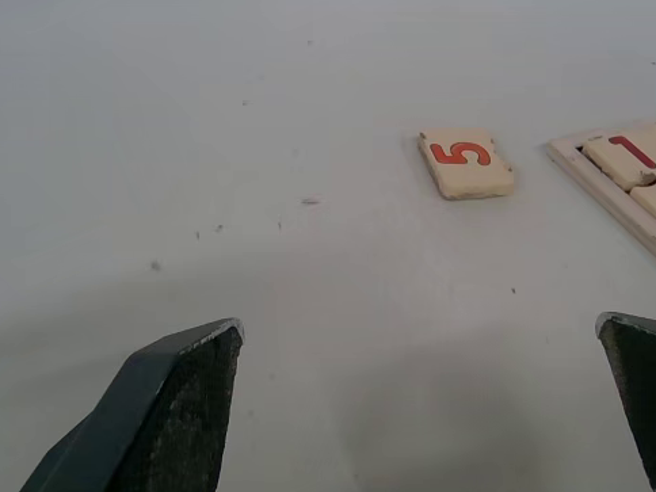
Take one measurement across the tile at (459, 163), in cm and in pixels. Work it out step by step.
Actual size ≈ 2.8 cm
Edge pixels: (428, 165), (503, 161)
Apparent size = √((503 - 428)² + (165 - 161)²) = 75 px
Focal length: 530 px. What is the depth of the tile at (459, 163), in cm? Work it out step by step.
Distance from the camera = focal length × actual size / apparent size = 530 × 2.8 / 75 = 19.8 cm
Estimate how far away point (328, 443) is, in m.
0.121
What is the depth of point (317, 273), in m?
0.153
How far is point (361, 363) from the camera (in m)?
0.135
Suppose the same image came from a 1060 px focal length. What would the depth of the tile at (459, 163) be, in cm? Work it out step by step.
Distance from the camera = focal length × actual size / apparent size = 1060 × 2.8 / 75 = 39.6 cm
